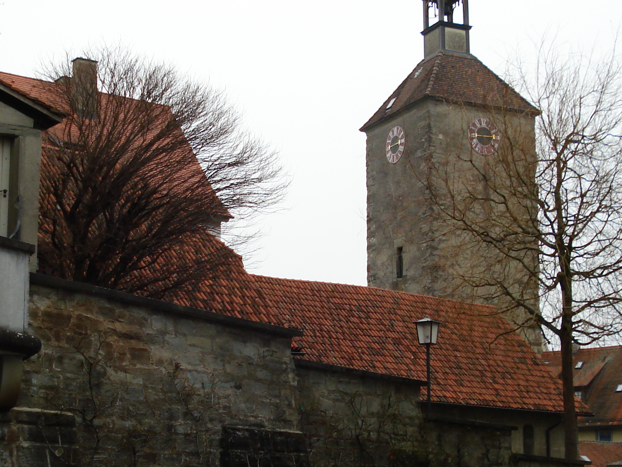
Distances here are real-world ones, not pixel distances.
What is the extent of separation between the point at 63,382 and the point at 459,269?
31458 mm

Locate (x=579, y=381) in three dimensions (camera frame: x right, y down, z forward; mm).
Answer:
(15311, 8468, 60579)

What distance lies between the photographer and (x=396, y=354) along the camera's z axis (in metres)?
26.9

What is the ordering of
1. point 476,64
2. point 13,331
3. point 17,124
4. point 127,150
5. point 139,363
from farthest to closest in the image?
point 476,64 > point 127,150 > point 17,124 > point 139,363 > point 13,331

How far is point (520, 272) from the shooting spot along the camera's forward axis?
29.9m

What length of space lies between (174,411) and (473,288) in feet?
68.3

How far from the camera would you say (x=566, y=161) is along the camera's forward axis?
27998 mm

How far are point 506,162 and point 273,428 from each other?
16650 millimetres

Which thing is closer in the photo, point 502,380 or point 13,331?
point 13,331

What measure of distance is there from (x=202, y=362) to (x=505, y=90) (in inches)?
849

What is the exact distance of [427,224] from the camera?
147 ft

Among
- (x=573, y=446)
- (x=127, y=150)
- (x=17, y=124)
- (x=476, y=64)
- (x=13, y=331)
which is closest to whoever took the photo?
(x=13, y=331)

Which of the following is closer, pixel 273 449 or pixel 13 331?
pixel 13 331

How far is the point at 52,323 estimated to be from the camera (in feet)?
33.8

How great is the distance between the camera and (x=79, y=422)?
34.2 ft

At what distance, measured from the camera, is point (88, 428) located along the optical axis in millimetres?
10522

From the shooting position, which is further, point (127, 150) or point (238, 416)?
point (127, 150)

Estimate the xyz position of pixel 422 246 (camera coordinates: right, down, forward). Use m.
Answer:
(4.75, 0.58, 45.31)

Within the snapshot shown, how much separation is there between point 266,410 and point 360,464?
2560 millimetres

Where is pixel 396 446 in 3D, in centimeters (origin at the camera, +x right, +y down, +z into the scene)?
(130, 323, 1579)

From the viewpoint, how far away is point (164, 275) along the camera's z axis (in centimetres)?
2045

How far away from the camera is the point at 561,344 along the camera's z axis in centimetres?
2691

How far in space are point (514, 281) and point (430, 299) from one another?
10.4 feet
